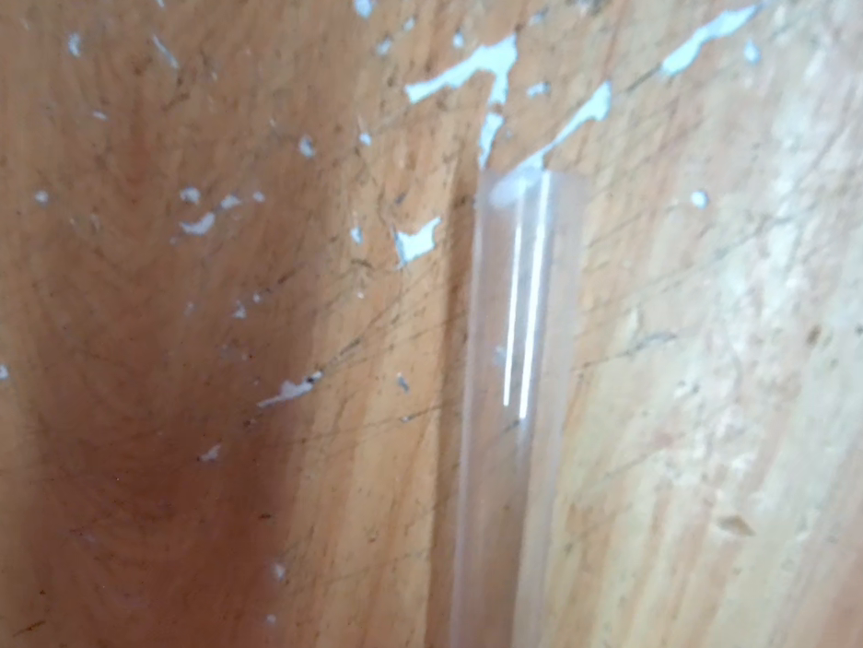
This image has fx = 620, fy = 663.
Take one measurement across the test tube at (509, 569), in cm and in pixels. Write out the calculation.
Physical span ~ 1.5 cm
Opposite edges: (455, 565), (545, 573)
Apparent span = sqrt((545 - 455)**2 + (573 - 565)**2) = 90 px
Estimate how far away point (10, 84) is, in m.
0.098
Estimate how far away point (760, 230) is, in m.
0.088
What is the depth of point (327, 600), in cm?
11.2
